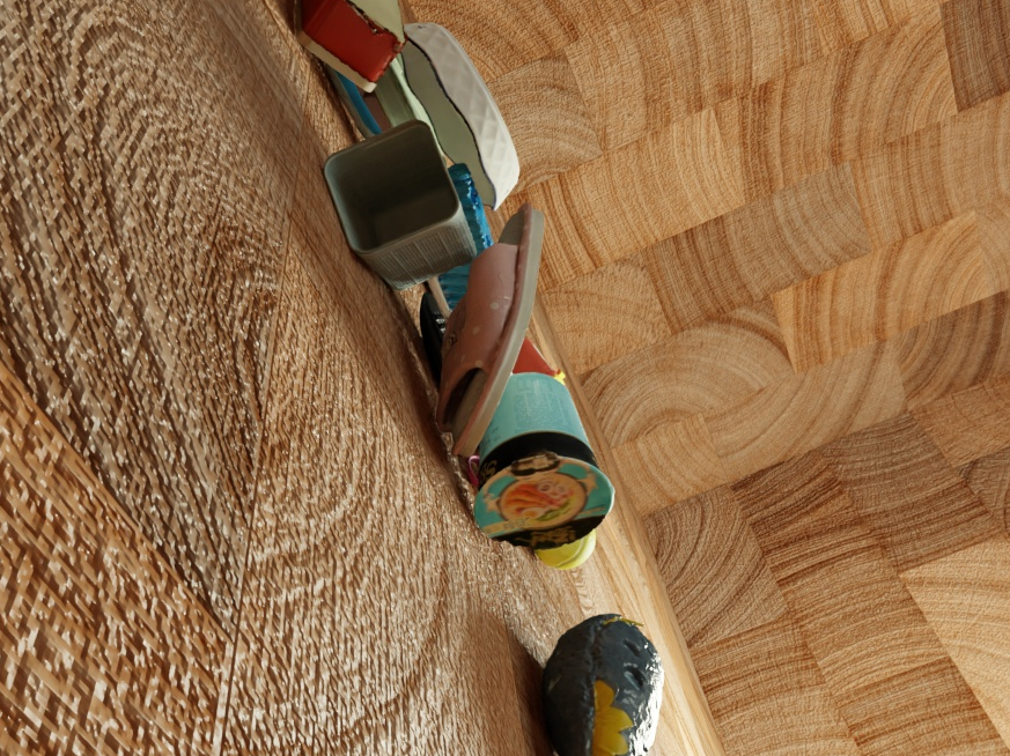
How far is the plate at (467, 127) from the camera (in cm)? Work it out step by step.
Endpoints: (408, 23), (503, 201)
Actual size ≈ 20.7 cm
Size in pixels = √((503 - 408)² + (201 - 23)²) = 202 px
Focal length ≈ 1060 px
Distance from the camera = focal length × actual size / size in pixels = 1060 × 20.7 / 202 = 108.6 cm
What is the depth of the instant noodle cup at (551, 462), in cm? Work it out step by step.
Endpoints: (543, 373), (543, 550)
Actual size ≈ 14.5 cm
Size in pixels = 550 - 373 = 177 px
Distance from the camera = focal length × actual size / size in pixels = 1060 × 14.5 / 177 = 86.8 cm
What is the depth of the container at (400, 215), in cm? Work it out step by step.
Endpoints: (366, 139), (426, 281)
Actual size ≈ 12.4 cm
Size in pixels = √((426 - 366)² + (281 - 139)²) = 154 px
Distance from the camera = focal length × actual size / size in pixels = 1060 × 12.4 / 154 = 85.4 cm
